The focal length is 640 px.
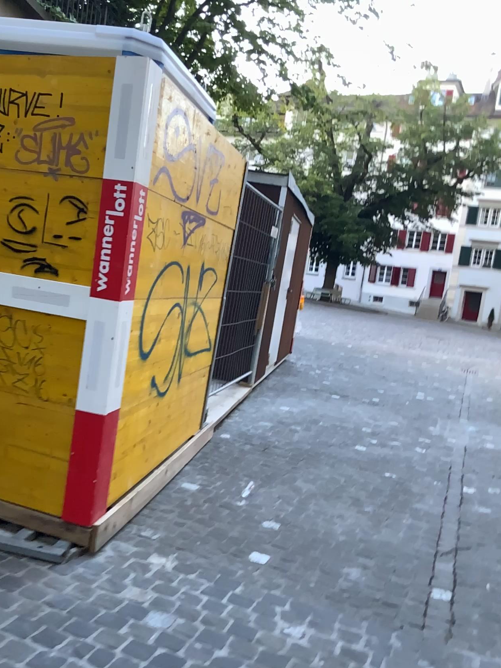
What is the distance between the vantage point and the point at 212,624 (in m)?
2.44

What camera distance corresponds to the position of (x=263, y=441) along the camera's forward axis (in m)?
4.98

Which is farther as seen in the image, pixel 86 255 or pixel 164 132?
pixel 164 132

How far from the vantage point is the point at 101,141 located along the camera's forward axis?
2675 mm

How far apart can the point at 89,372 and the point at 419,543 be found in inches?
84.6

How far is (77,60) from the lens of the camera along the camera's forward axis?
2787 millimetres

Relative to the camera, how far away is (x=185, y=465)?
4.23 m

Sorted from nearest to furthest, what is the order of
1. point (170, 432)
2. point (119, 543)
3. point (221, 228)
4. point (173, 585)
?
point (173, 585) < point (119, 543) < point (170, 432) < point (221, 228)

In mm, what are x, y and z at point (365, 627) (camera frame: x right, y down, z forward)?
(469, 1198, 2597)

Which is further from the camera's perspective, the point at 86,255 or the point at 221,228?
the point at 221,228

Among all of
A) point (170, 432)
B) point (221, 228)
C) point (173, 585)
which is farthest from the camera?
point (221, 228)

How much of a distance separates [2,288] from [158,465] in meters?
1.48

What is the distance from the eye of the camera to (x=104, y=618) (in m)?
2.33

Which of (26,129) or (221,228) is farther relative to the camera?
(221,228)

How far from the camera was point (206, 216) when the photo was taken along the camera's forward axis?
392 centimetres

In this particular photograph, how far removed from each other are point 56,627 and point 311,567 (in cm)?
136

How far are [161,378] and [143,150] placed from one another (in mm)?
1368

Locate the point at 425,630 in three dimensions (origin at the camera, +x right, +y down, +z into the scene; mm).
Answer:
(721, 1222, 2623)

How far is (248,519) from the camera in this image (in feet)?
11.7

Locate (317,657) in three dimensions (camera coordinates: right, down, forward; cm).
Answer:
(24, 117, 231)

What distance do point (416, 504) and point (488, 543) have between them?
63 cm

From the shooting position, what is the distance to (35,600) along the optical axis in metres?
2.37

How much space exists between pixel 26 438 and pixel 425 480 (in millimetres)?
3084
